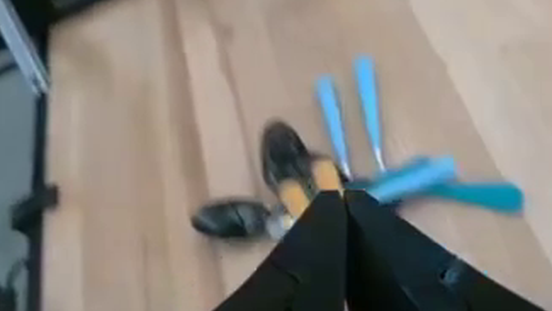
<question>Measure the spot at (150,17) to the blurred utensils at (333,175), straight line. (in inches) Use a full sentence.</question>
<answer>The spot at (150,17) and the blurred utensils at (333,175) are 13.5 inches apart.</answer>
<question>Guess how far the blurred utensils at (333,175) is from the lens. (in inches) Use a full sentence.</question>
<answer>The depth of the blurred utensils at (333,175) is 17.5 inches.</answer>
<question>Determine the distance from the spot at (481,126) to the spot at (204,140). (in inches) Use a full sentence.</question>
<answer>The real-world distance between the spot at (481,126) and the spot at (204,140) is approximately 10.0 inches.</answer>
